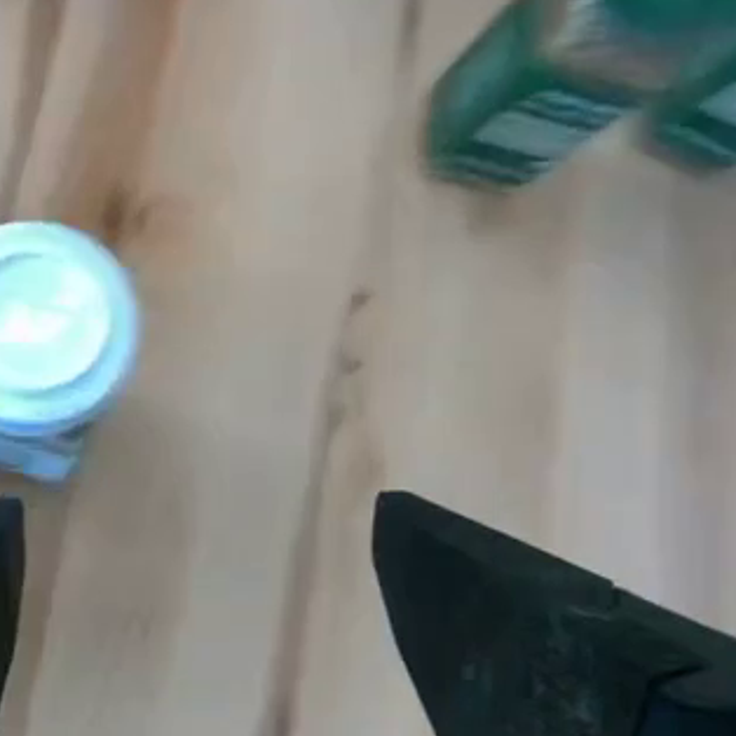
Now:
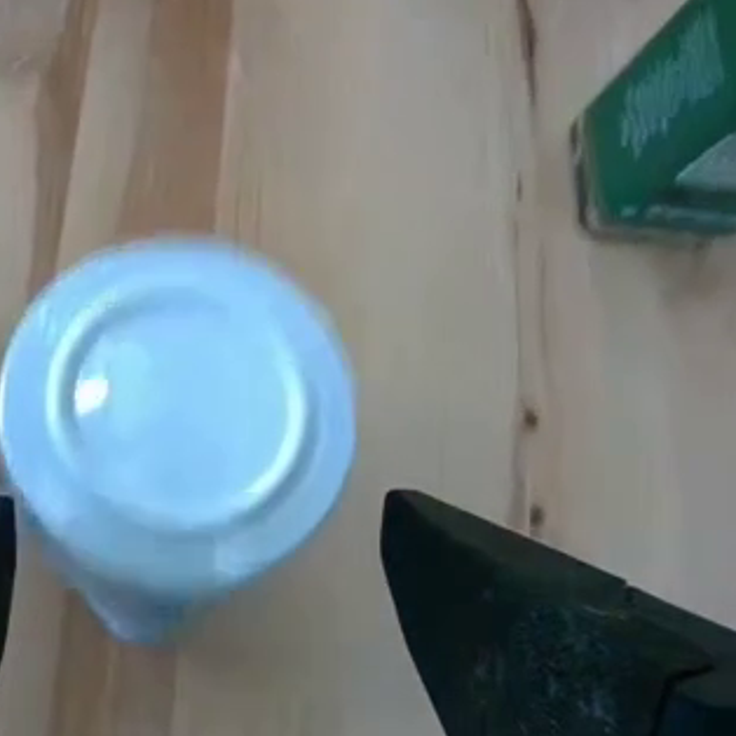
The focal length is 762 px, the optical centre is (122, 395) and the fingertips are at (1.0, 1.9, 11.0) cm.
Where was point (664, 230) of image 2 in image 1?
[472, 177]
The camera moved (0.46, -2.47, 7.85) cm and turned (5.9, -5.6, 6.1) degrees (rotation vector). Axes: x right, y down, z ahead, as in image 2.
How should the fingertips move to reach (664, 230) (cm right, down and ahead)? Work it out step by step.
In image 1: (472, 177)
Lens distortion: small
With the camera's turn undone = (472, 177) rotated by (-5.9, 5.6, -6.1) degrees = (533, 211)
Disparity in x = 533 - 664 = -131 px
Pixels from centre = 533 - 122 = 411 px
Depth = (focal length · move right - pixels from centre · move ahead) / disparity = (762 · 0.46 - 411 · 7.85) / (-131) = (350.52 - 3226.35) / (-131) = -2875.83 / (-131) = 22.0 cm
Right of the camera ≈ 15.9 cm
Down from the camera ≈ -4.8 cm
Offset = (right, down, depth) - fingertips = (15.9, -4.8, 22.0) - (1.0, 1.9, 11.0) = (14.9, -6.7, 11.0) cm
Would the fingertips close on that exact spot? no
